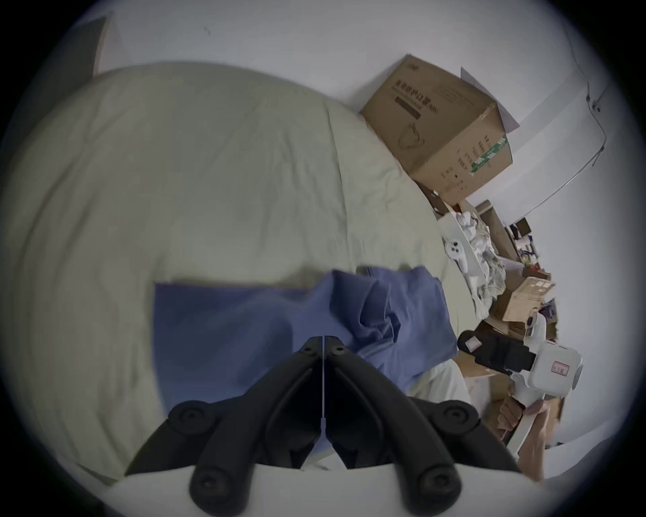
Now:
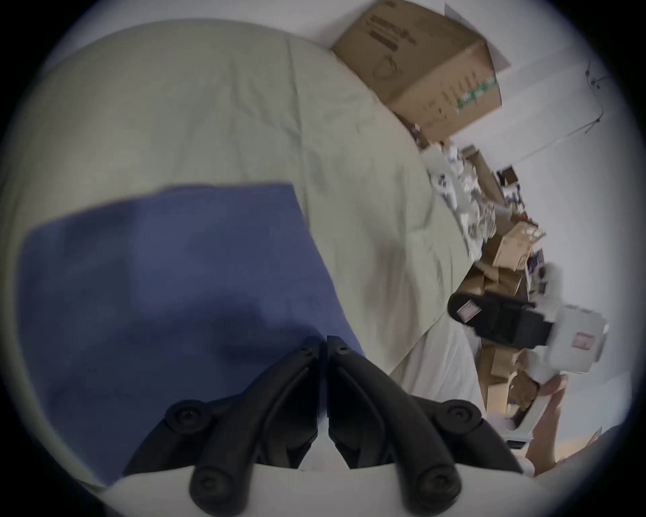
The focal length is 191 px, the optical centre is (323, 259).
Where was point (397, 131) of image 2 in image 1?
[418, 202]
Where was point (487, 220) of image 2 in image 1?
[496, 279]
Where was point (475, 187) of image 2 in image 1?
[487, 247]
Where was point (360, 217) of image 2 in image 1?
hidden
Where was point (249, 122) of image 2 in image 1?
[309, 206]
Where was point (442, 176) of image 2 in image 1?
[455, 243]
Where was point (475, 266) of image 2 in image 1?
[485, 322]
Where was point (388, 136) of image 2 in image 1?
[410, 209]
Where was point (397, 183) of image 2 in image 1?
[415, 256]
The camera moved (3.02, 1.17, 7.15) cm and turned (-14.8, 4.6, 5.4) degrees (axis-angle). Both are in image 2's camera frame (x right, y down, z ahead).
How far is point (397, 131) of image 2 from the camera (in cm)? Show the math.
In image 1: (418, 202)
Lens distortion: too large to triangulate
Depth by eye ≈ 43.7 cm
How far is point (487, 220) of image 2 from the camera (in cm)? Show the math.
In image 1: (496, 279)
Lens distortion: too large to triangulate
Depth by eye ≈ 58.3 cm
